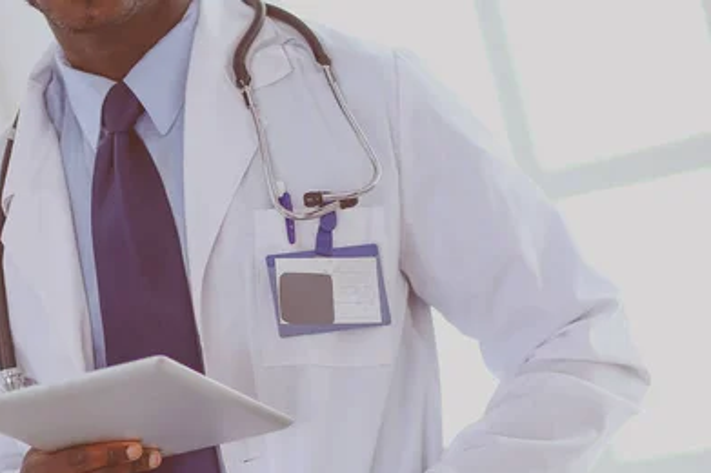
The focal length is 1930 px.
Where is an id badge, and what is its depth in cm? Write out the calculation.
Position in the image: (328, 290)
Edge pixels: (271, 293), (384, 288)
Apparent size = sqrt((384 - 271)^2 + (293 - 288)^2) = 113 px
Real size ≈ 9.7 cm
Distance from the camera = focal length * real size / apparent size = 1930 * 9.7 / 113 = 165.7 cm
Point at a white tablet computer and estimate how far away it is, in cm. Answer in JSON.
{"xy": [130, 412], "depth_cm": 148.7}
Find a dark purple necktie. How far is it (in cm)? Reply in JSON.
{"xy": [148, 313], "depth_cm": 170.3}
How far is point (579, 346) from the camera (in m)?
1.62
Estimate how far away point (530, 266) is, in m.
1.65
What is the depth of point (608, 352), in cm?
162.5
